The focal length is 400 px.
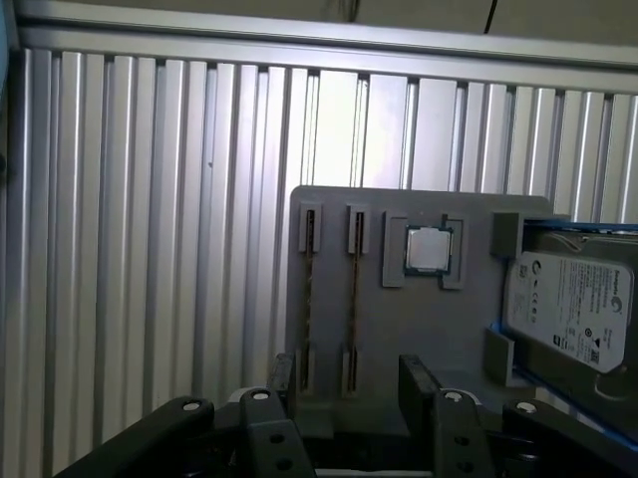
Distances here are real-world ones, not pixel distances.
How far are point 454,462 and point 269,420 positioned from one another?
0.04 m

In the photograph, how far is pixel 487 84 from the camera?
1.014 feet

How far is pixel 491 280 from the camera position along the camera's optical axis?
12.22 inches

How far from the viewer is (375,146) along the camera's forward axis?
30.8cm

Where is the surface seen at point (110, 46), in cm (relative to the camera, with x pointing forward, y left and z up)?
(30.0, 16.1, 15.1)

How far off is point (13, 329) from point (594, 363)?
0.41 metres

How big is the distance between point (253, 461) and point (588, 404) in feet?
0.72

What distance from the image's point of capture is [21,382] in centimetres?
31.5

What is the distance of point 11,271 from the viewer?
0.31m

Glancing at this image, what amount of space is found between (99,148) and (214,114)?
0.09 meters

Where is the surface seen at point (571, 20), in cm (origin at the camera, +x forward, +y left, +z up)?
(30.7, -19.9, 17.6)

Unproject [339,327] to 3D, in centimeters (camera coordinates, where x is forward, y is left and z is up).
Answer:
(31.1, -1.6, -6.6)

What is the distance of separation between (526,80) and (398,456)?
0.30 m

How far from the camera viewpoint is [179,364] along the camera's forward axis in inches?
12.45

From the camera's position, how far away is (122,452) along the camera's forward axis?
8.1 centimetres

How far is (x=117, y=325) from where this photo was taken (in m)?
0.31

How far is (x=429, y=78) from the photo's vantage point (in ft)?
1.01

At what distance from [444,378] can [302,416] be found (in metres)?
0.12
